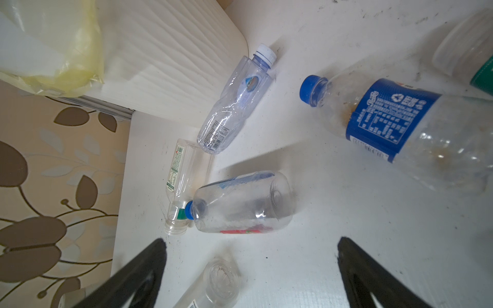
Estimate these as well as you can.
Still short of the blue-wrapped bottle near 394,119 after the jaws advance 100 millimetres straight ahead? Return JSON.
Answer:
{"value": false}
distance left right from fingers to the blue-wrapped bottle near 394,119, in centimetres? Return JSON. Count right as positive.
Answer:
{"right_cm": 10.5}
